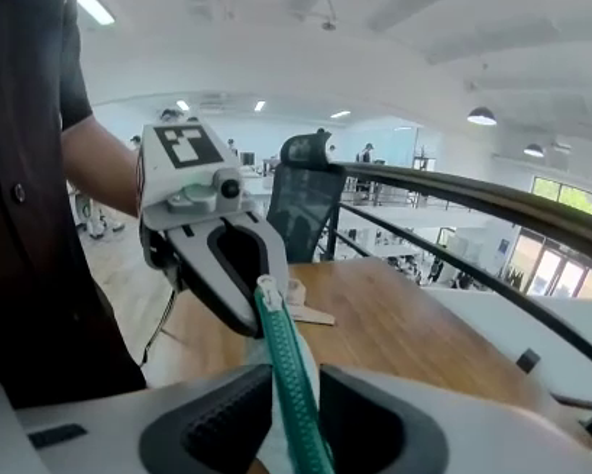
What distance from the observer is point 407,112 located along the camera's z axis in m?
4.420

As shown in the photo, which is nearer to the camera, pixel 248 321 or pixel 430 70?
pixel 248 321

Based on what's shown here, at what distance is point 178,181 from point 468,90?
6.615 meters

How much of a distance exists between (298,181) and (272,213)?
254 millimetres

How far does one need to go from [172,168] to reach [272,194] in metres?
1.130

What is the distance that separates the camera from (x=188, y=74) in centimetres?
341.1

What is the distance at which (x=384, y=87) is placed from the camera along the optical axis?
4052 mm

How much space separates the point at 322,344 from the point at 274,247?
0.785 feet

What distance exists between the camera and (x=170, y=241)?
0.499 feet

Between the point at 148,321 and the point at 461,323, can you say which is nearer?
the point at 461,323

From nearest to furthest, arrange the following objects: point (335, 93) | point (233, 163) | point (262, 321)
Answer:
point (262, 321) → point (233, 163) → point (335, 93)

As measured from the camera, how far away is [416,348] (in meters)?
0.328

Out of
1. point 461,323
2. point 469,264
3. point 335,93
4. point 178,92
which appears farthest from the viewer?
point 335,93

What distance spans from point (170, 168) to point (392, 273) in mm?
605

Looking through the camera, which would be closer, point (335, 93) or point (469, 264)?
point (469, 264)

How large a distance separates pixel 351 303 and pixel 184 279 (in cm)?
38.1

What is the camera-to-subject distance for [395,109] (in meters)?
4.386

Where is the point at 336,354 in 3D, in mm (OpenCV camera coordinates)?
(67, 189, 321)

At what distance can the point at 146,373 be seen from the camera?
0.822 ft

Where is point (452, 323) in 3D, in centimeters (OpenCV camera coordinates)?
(33.5, 18.0, 38.5)

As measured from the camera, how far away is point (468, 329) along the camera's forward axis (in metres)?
0.365

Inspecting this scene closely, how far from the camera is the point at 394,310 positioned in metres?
0.432

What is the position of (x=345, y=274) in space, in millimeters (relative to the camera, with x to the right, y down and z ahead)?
(135, 102, 579)
